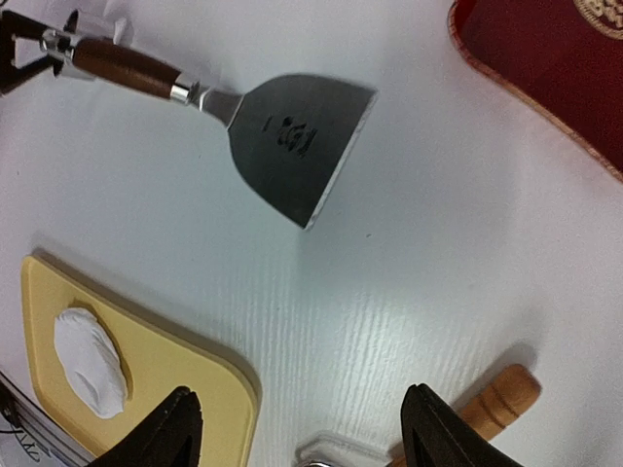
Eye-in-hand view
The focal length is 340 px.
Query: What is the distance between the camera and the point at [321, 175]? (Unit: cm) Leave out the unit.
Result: 19.0
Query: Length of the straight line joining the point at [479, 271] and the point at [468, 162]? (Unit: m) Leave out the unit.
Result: 0.061
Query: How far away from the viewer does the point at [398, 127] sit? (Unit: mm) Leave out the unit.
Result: 176
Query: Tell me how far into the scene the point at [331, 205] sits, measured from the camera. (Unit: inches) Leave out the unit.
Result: 7.5
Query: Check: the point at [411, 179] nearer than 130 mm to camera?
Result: No
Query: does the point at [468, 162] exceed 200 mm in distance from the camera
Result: No
